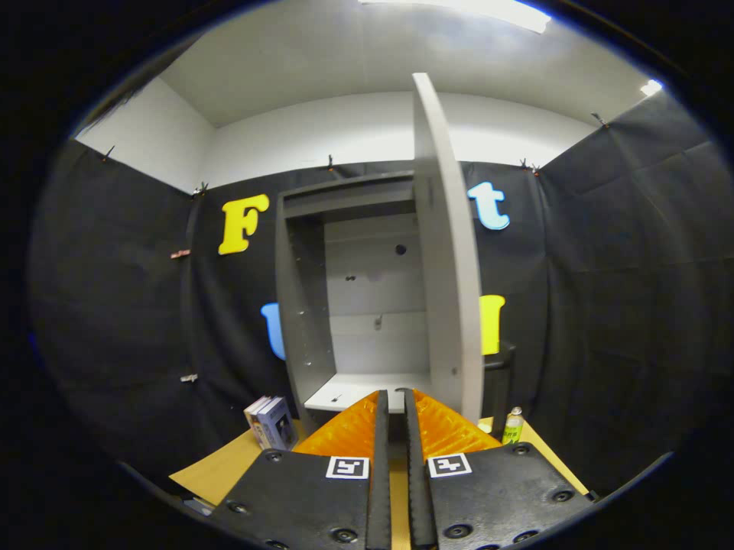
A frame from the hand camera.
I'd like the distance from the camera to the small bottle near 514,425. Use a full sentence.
In this image, the depth of the small bottle near 514,425 is roughly 55.1 cm.
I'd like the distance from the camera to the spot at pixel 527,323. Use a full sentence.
In this image, the depth of the spot at pixel 527,323 is roughly 100.8 cm.
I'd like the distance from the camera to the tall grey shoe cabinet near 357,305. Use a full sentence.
In this image, the depth of the tall grey shoe cabinet near 357,305 is roughly 83.0 cm.
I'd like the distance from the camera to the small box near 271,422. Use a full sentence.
In this image, the depth of the small box near 271,422 is roughly 63.0 cm.
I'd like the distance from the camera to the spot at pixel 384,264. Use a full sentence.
In this image, the depth of the spot at pixel 384,264 is roughly 83.0 cm.
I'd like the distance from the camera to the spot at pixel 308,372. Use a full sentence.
In this image, the depth of the spot at pixel 308,372 is roughly 63.0 cm.
